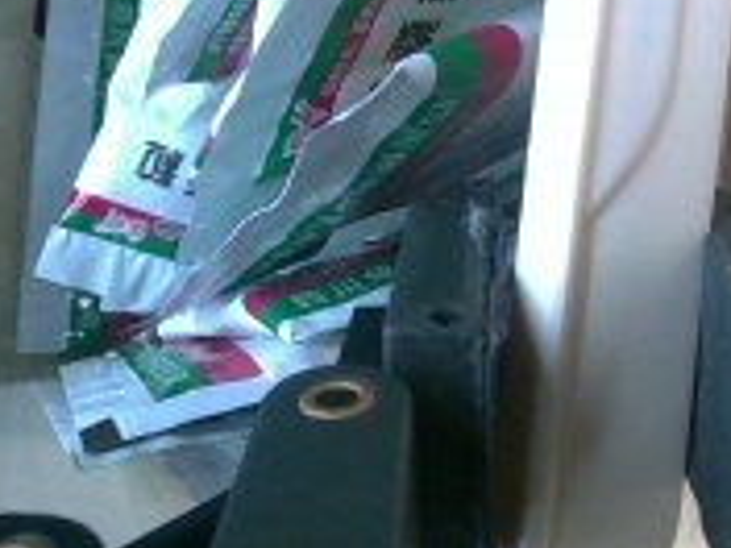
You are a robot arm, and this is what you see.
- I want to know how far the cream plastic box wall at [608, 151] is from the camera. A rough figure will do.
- 8 cm.
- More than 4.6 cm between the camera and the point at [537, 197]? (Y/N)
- Y
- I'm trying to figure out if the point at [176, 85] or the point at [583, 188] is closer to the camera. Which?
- That would be the point at [583, 188].
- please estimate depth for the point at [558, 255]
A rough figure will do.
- About 8 cm from the camera.
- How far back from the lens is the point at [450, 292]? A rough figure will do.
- Around 8 cm.
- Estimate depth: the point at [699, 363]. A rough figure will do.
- It's about 9 cm away.
